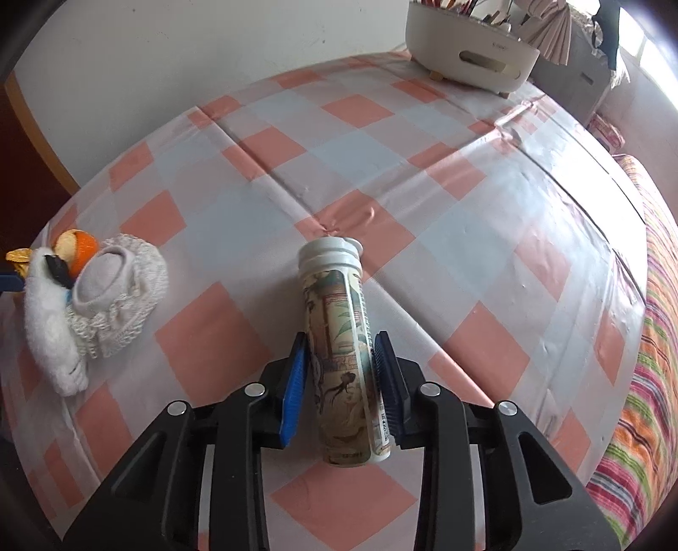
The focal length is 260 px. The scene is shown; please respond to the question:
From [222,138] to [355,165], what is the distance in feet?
0.425

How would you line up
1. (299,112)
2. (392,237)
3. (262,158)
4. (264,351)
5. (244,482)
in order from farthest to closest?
(299,112) > (262,158) > (392,237) > (264,351) > (244,482)

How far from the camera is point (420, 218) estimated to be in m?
0.168

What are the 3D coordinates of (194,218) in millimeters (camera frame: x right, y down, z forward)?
(-105, -42, 163)

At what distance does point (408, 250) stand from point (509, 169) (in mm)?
161

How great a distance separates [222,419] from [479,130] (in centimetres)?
32.3

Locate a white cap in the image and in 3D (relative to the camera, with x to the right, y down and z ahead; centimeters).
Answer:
(330,254), at (-0.5, -1.1, 12.1)

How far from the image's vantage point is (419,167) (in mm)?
190

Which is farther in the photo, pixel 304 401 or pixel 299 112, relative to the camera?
pixel 299 112

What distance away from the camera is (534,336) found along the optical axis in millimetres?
137

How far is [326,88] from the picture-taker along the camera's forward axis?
0.242m

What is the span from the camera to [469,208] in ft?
0.577

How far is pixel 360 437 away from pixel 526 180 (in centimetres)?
26.4

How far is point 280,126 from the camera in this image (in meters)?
0.207

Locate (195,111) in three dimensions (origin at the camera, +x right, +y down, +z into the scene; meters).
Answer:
(-0.170, -0.195, 0.224)

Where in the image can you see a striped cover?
(653, 339)

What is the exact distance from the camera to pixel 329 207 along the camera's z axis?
0.169 m

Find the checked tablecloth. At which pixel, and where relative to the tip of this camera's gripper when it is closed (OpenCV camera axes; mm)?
(424, 191), offset (61, -100, 50)

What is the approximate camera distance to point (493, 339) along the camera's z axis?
13.6cm

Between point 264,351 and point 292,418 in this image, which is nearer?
point 292,418
